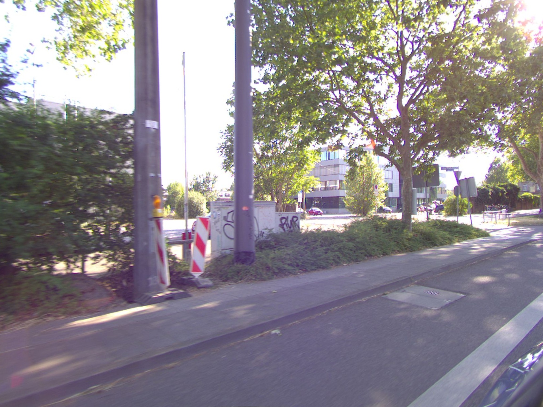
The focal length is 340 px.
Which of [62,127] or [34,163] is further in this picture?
[62,127]

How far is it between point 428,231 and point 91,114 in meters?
11.4

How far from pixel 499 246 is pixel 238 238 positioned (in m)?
8.81

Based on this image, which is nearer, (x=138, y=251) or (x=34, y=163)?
(x=34, y=163)

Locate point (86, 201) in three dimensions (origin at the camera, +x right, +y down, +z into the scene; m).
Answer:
(-3.37, -0.03, 5.93)

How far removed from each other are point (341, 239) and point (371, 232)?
153 centimetres

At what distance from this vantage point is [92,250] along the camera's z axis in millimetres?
5871

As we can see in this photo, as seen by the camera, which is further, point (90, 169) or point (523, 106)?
point (523, 106)

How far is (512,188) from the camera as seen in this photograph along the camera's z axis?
192 feet

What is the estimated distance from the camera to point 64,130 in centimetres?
531

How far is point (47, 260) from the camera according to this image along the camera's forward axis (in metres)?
5.18

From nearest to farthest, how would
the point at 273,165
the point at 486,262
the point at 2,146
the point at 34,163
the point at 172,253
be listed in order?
the point at 2,146 < the point at 34,163 < the point at 172,253 < the point at 486,262 < the point at 273,165

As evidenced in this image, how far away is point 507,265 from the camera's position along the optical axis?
839 cm

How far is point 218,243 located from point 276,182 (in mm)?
17104

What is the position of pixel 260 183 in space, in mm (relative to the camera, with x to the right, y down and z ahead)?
(-797, -1347, 24260)

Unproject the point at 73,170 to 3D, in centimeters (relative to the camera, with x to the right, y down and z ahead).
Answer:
(-333, -53, 546)

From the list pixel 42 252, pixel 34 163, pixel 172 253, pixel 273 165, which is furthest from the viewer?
pixel 273 165

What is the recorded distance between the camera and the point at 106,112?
6.52 m

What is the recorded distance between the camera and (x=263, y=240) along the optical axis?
364 inches

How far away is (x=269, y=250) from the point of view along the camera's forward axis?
8706mm

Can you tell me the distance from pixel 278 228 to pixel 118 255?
4.73m

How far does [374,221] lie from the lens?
10.8 m

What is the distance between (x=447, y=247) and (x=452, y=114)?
403cm
